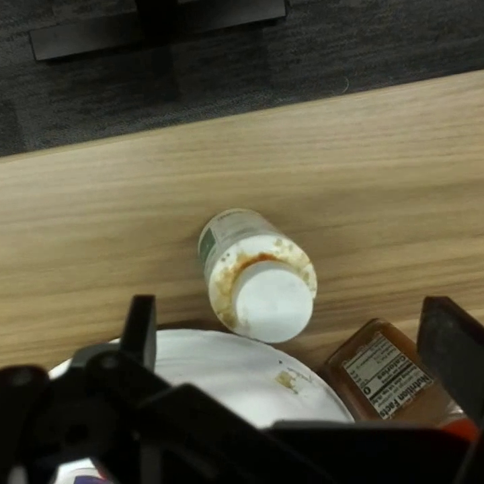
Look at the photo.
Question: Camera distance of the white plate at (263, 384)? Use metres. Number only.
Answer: 0.259

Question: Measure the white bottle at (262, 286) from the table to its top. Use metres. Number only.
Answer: 0.096

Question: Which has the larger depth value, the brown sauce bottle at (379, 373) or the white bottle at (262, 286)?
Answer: brown sauce bottle

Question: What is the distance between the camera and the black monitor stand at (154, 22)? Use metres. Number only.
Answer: 1.163

